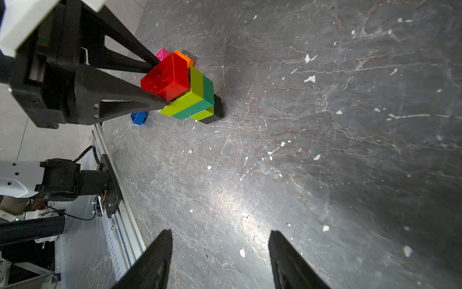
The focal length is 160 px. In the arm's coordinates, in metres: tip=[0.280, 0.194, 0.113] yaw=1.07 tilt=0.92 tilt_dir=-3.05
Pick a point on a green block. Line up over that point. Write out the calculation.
Green block: at (193, 95)
Where the gripper would land: (280, 215)
Error right in the picture ≈ -0.062 m
Error up in the picture ≈ 0.120 m
Picture right, in the arm's axes = (cos(yaw), sin(yaw)) = (cos(1.07), sin(1.07)) = (0.480, 0.877)
Picture up, in the arm's axes = (-sin(yaw), cos(yaw)) = (-0.877, 0.480)
Move = error right * picture right + error up * picture up = -0.062 * (0.480, 0.877) + 0.120 * (-0.877, 0.480) = (-0.135, 0.003) m
New position = tip + move = (0.280, 0.194) + (-0.135, 0.003) = (0.145, 0.197) m
Length of the move = sqrt((-0.135)^2 + 0.003^2) = 0.135 m
Lined up to begin with (within 0.02 m)? 0.135 >= 0.02, so no
